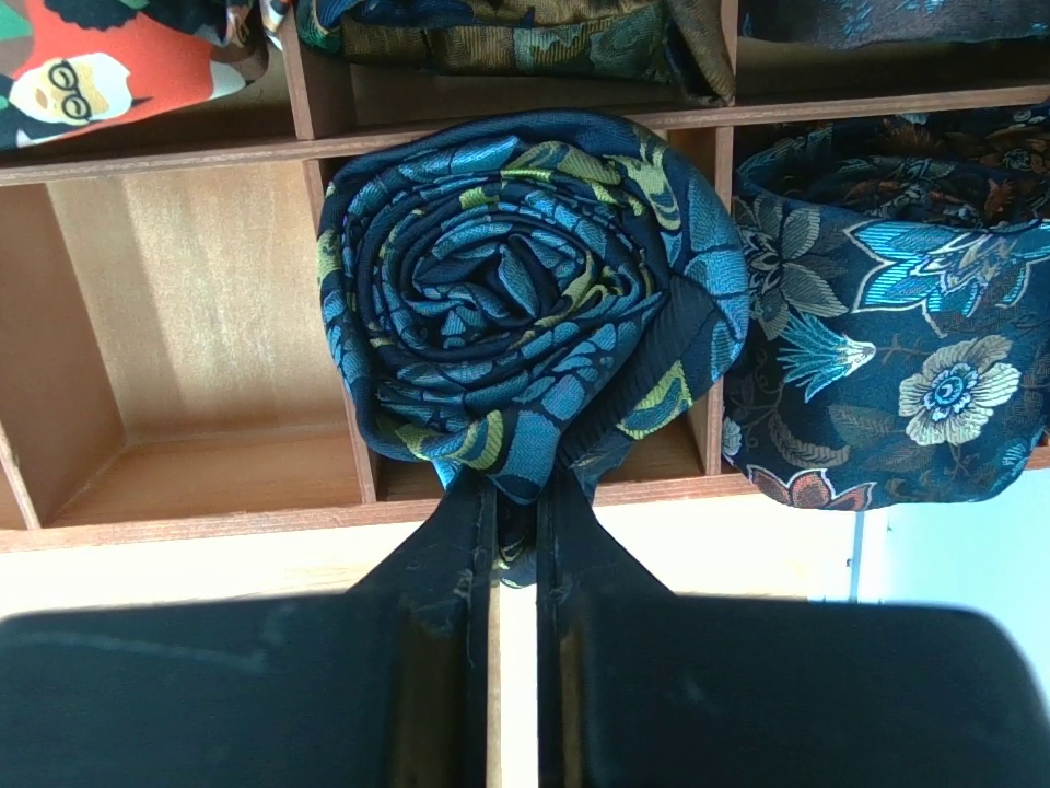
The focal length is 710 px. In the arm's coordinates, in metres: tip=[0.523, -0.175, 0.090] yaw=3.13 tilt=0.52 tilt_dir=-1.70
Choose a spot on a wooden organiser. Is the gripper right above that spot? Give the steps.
Wooden organiser: at (163, 522)
Spot straight below the gripper: (509, 370)
Gap right in the picture ≈ -0.089 m
Gap up in the picture ≈ -0.023 m
Picture right, in the arm's axes = (cos(yaw), sin(yaw)) = (cos(3.13), sin(3.13)) = (-1.000, 0.012)
Picture up, in the arm's axes = (-sin(yaw), cos(yaw)) = (-0.012, -1.000)
Move = gap right * picture right + gap up * picture up = -0.089 * (-1.000, 0.012) + (-0.023) * (-0.012, -1.000) = (0.089, 0.022) m
Target = tip + move = (0.523, -0.175) + (0.089, 0.022) = (0.612, -0.153) m
Distance to move = sqrt(0.089^2 + 0.022^2) = 0.092 m
Lined up (within 0.02 m)? 0.092 >= 0.02, so no
